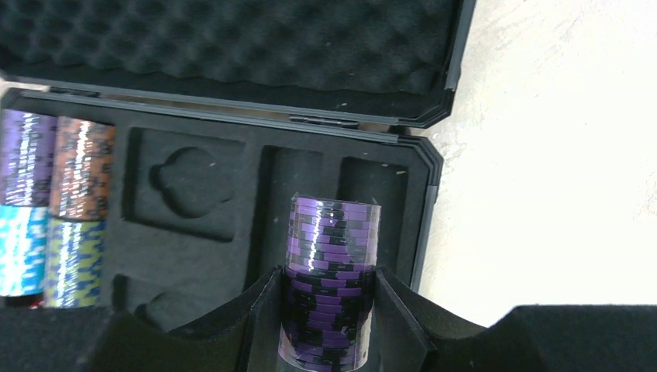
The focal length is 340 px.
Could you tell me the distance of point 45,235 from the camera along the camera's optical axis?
247mm

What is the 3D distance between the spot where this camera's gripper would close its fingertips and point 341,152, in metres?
0.081

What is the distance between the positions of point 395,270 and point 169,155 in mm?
178

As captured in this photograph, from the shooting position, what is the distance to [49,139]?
24.4 cm

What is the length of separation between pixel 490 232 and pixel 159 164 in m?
0.242

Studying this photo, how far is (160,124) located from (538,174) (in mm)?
261

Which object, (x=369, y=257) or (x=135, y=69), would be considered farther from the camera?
(x=135, y=69)

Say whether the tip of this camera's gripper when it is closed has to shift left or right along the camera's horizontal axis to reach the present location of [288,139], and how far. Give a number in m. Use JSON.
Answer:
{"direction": "left", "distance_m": 0.026}

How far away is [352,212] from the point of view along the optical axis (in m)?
0.130

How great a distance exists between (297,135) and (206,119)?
6.8cm

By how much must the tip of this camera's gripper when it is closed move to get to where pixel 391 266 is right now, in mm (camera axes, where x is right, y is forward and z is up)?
(39, 71, -13)

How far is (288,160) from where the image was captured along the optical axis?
0.230m

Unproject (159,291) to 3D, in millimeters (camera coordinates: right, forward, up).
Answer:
(-130, 249, -76)

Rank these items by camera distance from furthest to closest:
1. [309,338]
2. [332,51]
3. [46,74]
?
[46,74]
[332,51]
[309,338]

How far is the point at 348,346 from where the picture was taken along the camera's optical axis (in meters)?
0.129

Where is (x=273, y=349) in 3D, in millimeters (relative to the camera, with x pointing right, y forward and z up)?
(-17, 93, -44)

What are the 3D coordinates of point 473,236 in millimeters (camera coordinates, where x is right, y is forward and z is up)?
(99, 237, -33)

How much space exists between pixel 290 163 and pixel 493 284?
16.5 centimetres

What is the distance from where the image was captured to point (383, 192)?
0.219 meters

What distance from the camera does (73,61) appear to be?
0.240 m

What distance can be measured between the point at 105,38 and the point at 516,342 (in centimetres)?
28.4

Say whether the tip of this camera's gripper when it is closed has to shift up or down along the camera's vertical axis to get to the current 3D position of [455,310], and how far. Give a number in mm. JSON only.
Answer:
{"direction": "down", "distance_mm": 51}

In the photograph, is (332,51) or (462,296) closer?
(332,51)

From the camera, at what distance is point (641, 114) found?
0.211 meters

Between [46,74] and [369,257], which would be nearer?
[369,257]

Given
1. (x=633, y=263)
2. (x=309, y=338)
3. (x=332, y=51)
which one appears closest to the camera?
(x=309, y=338)

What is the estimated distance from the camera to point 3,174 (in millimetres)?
240
